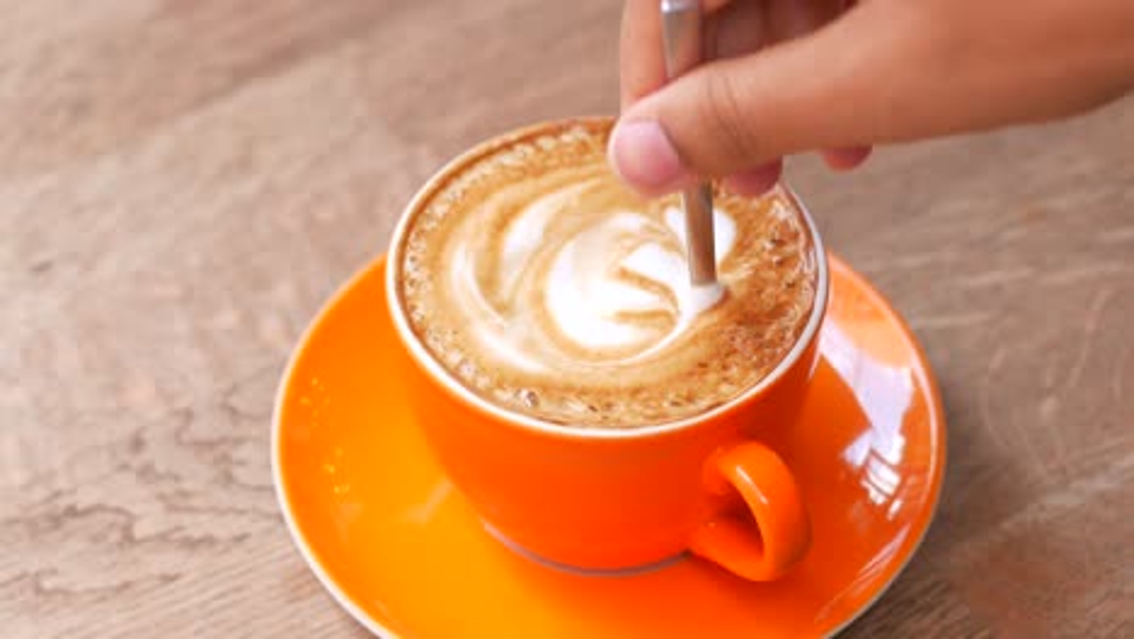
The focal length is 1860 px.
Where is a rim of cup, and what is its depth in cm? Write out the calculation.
Location: (565, 427)
Endpoints: (386, 262), (803, 349)
Size in the image = √((803 − 386)² + (349 − 262)²) = 426 px
Physical size ≈ 9.3 cm
Depth = focal length × physical size / size in the image = 1860 × 9.3 / 426 = 40.6 cm
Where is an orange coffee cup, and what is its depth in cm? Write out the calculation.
Location: (623, 470)
Endpoints: (410, 388), (803, 509)
Size in the image = √((803 − 410)² + (509 − 388)²) = 411 px
Physical size ≈ 8.9 cm
Depth = focal length × physical size / size in the image = 1860 × 8.9 / 411 = 40.3 cm
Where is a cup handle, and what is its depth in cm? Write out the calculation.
Location: (764, 507)
Endpoints: (745, 441), (762, 579)
Size in the image = √((762 − 745)² + (579 − 441)²) = 139 px
Physical size ≈ 2.9 cm
Depth = focal length × physical size / size in the image = 1860 × 2.9 / 139 = 38.8 cm
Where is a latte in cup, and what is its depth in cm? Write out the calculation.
Location: (597, 286)
Endpoints: (398, 252), (805, 320)
Size in the image = √((805 − 398)² + (320 − 252)²) = 413 px
Physical size ≈ 9.4 cm
Depth = focal length × physical size / size in the image = 1860 × 9.4 / 413 = 42.3 cm
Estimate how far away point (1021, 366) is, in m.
0.48
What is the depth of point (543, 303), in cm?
42.6
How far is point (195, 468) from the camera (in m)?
0.46
